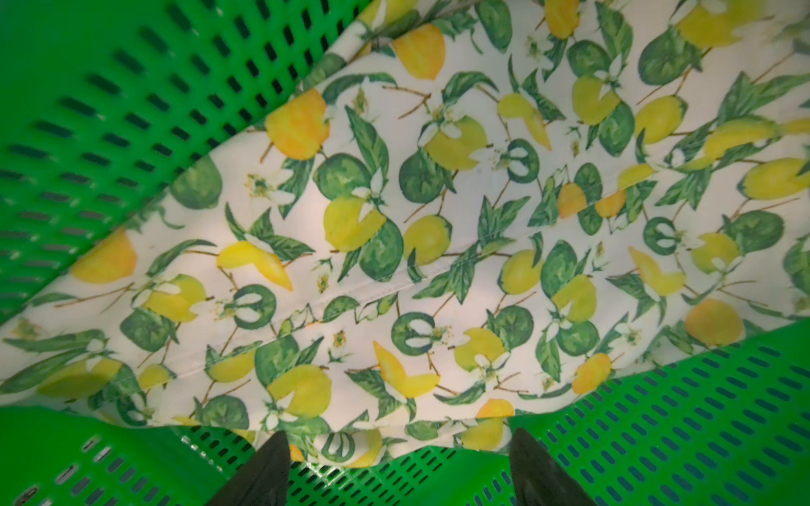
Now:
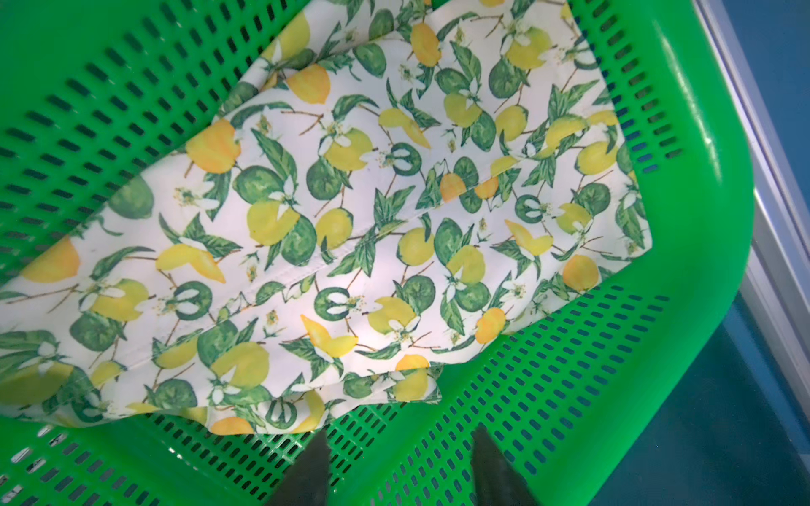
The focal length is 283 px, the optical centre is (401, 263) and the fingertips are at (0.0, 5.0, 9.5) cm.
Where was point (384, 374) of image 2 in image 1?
[458, 419]
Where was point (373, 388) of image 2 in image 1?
[440, 432]
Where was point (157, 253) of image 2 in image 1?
[219, 248]
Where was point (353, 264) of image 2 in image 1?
[446, 286]
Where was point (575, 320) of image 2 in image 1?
[698, 381]
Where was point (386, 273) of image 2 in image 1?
[481, 300]
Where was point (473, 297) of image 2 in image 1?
[577, 338]
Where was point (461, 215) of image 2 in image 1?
[578, 237]
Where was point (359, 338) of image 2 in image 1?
[440, 378]
